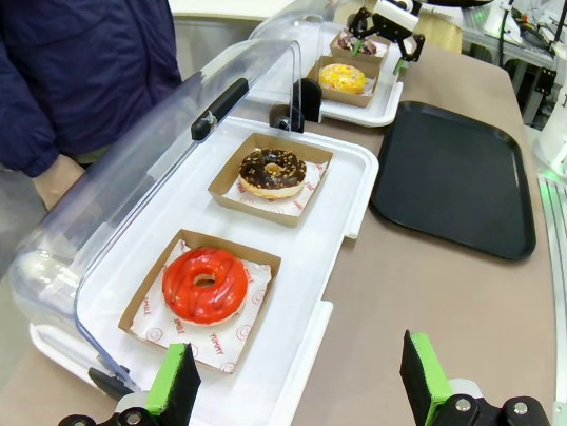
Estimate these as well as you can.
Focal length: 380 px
* **range to the red donut near (204, 285):** 39.6cm
* **dist the spot at (43, 131) to the red donut near (204, 285):** 37.8cm
* **3D distance between the spot at (363, 323) and the spot at (335, 42):** 69.3cm
* **real distance the spot at (431, 262) to the spot at (371, 179):** 14.2cm
* **sensor-to-spot at (335, 42) distance:** 85.0cm
